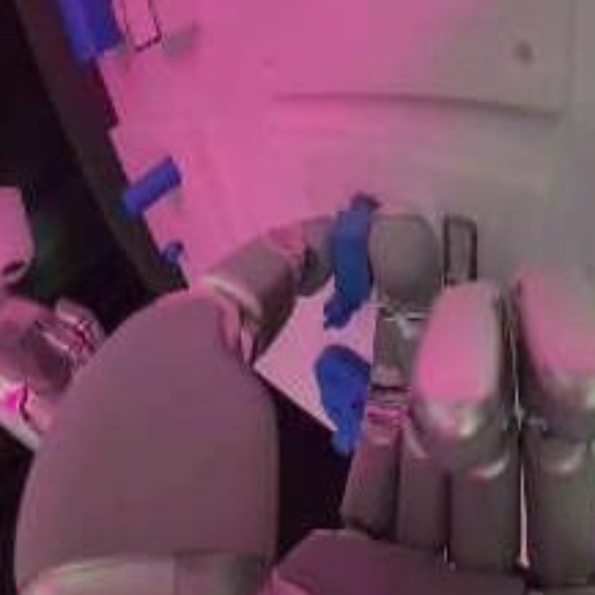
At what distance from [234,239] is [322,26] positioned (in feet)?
0.463

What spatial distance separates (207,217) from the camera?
0.810 feet

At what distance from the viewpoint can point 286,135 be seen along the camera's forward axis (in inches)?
5.99

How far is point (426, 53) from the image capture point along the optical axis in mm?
88

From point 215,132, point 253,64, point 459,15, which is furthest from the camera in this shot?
point 215,132

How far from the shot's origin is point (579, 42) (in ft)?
0.201

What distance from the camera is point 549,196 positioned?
0.085 metres

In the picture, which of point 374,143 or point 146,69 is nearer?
point 374,143

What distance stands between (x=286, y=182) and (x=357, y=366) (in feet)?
0.294

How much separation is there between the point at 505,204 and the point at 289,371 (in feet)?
0.719

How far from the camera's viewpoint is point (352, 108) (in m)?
0.121

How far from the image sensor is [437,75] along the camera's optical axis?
8.9 cm

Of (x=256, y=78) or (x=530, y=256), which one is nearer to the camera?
(x=530, y=256)

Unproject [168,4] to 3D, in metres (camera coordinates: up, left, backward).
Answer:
(0.108, 0.061, -0.147)

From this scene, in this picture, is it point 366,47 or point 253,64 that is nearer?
point 366,47

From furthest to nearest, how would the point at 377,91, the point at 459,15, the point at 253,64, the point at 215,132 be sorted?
the point at 215,132, the point at 253,64, the point at 377,91, the point at 459,15

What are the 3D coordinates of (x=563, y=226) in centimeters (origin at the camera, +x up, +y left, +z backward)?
(1.7, -7.3, -8.6)

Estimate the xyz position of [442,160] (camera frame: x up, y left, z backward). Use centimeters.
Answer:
(3.4, -4.4, -10.5)

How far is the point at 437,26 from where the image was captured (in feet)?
0.268

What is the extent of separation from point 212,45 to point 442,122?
11.1 cm

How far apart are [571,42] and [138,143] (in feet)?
0.945

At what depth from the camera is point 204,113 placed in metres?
0.188

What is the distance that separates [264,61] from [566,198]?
0.372ft
